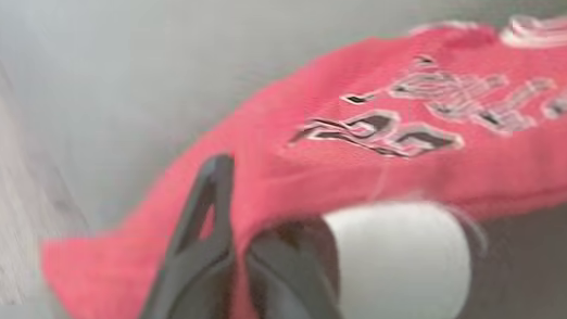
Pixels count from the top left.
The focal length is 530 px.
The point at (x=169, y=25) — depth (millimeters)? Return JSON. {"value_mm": 505}
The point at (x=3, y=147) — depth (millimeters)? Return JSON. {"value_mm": 1020}
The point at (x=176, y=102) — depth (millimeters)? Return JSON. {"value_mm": 421}
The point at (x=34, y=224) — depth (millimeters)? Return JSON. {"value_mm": 828}
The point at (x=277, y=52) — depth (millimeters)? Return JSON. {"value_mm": 457}
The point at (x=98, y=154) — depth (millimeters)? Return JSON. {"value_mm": 446}
